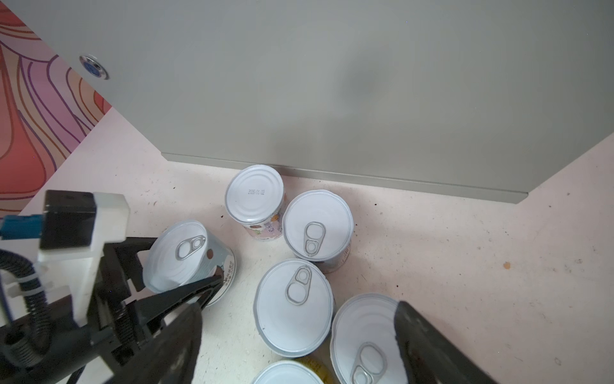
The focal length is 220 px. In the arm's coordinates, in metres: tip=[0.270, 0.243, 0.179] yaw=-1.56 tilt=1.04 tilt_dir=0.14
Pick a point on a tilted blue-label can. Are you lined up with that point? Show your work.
Tilted blue-label can: at (189, 256)
Spot straight below the gripper: (318, 324)
Offset right in the image ≈ -0.127 m
Offset up in the image ≈ 0.058 m
Image right, in the arm's axes = (cos(yaw), sin(yaw)) = (cos(-1.56), sin(-1.56)) = (0.011, -1.000)
Image up, in the arm's axes = (-sin(yaw), cos(yaw)) = (1.000, 0.011)
Move = offset right * image right + offset up * image up = -0.127 * (0.011, -1.000) + 0.058 * (1.000, 0.011) = (0.057, 0.128) m
Goal = tip + move = (0.270, 0.243) + (0.057, 0.128) = (0.327, 0.371) m
Length of the move = sqrt(0.057^2 + 0.128^2) = 0.140 m
Lined up (within 0.02 m)? 0.140 >= 0.02, so no
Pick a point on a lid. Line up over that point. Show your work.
Lid: at (294, 306)
Spot straight below the gripper: (318, 324)
Offset right in the image ≈ -0.021 m
Offset up in the image ≈ 0.014 m
Image right, in the arm's axes = (cos(yaw), sin(yaw)) = (cos(-1.56), sin(-1.56)) = (0.011, -1.000)
Image up, in the arm's axes = (-sin(yaw), cos(yaw)) = (1.000, 0.011)
Move = offset right * image right + offset up * image up = -0.021 * (0.011, -1.000) + 0.014 * (1.000, 0.011) = (0.014, 0.021) m
Goal = tip + move = (0.270, 0.243) + (0.014, 0.021) = (0.284, 0.264) m
Length of the move = sqrt(0.014^2 + 0.021^2) = 0.025 m
Lined up before the move (within 0.02 m)? 0.025 >= 0.02, so no
